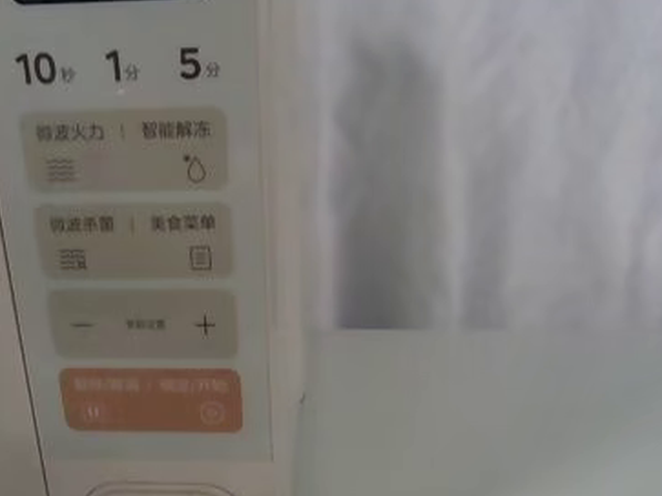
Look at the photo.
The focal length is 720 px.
Behind the surface at <221, 252>, at a greater camera distance, sits the surface at <542, 99>, by 33.5 cm.
distance from the orange rectangular key at pixel <150, 400> to the surface at <542, 99> is roughly 41.4 cm
Comparing how far the surface at <84, 179> and the surface at <620, 90> are from the camera, the nearer is the surface at <84, 179>.
Of the two, the surface at <405, 301> and the orange rectangular key at pixel <150, 400>, the one nearest the camera is the orange rectangular key at pixel <150, 400>.
